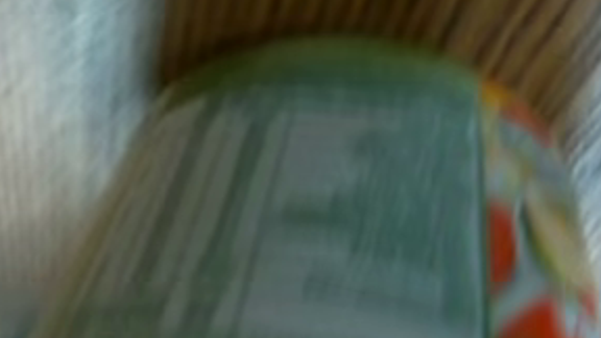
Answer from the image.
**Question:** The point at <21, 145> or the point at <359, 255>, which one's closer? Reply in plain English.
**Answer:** The point at <359, 255> is nearer the lens.

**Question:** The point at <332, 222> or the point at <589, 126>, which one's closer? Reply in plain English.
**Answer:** The point at <332, 222> is nearer the lens.

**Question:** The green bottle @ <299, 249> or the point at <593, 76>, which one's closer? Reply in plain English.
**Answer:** The green bottle @ <299, 249> is nearer the lens.

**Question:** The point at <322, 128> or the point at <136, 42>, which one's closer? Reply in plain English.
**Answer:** The point at <322, 128> is nearer the lens.

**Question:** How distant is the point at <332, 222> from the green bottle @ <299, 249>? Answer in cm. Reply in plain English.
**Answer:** Best guess: 0.4 cm.

